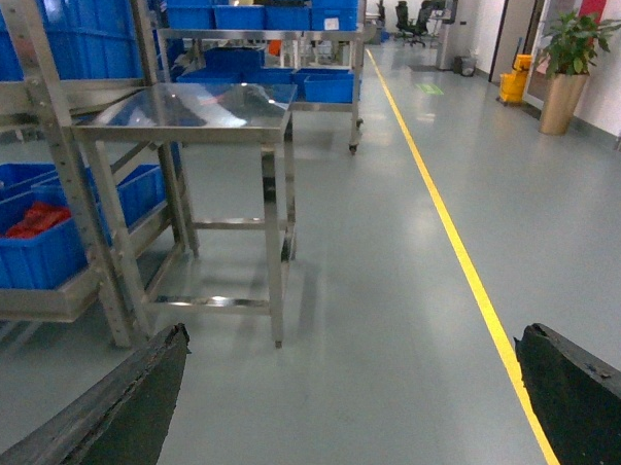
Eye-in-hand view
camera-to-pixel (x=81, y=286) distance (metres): 1.2
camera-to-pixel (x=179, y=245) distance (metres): 1.9
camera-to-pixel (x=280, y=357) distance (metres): 1.4
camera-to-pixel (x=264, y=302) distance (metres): 1.4
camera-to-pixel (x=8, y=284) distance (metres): 1.1
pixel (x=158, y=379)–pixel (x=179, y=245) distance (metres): 1.9
